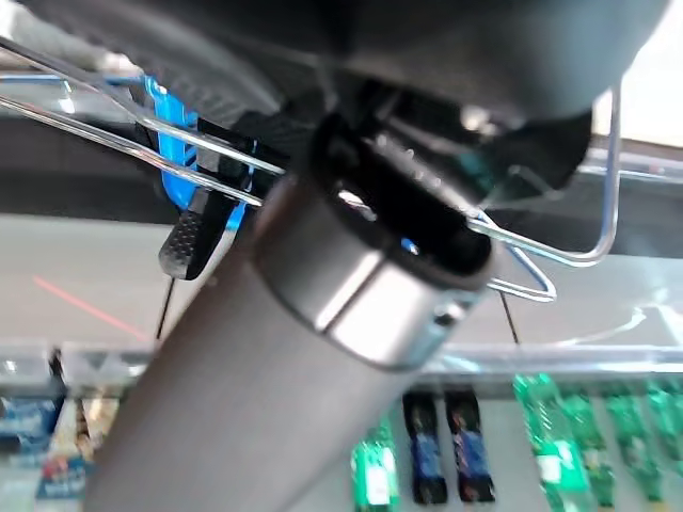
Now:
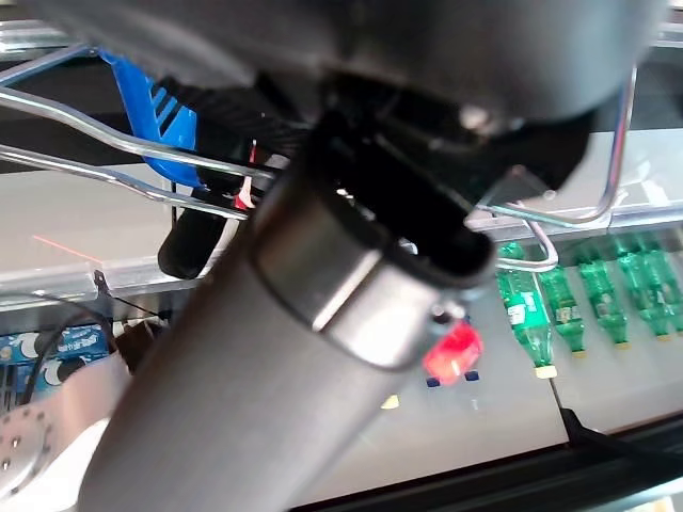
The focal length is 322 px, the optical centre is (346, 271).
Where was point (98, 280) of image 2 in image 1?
[54, 360]
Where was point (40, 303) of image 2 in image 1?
out of view
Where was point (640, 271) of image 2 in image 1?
[673, 414]
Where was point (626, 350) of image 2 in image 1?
[660, 508]
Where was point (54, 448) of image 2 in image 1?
out of view
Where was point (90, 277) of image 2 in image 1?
[44, 357]
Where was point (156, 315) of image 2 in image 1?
[116, 397]
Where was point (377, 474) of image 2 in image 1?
out of view
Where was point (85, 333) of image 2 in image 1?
[30, 409]
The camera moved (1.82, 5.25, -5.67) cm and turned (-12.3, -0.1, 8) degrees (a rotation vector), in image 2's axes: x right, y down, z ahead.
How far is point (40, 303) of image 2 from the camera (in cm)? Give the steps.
Same point in image 1: out of view, so can't triangulate
Depth: about 41.7 cm
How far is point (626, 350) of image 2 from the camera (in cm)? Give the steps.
Same point in image 1: (660, 508)
Lens distortion: too large to triangulate
Depth: about 72.0 cm
